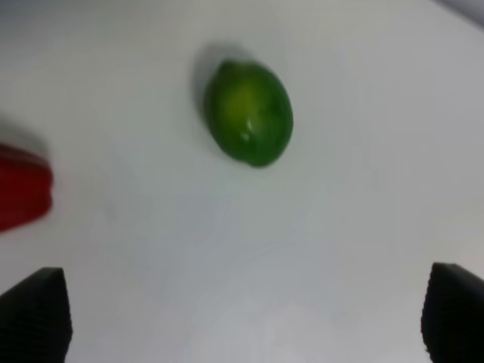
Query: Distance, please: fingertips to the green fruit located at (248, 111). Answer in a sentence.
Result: Measured at the fingertips, my distance to the green fruit located at (248, 111) is 8.6 in.
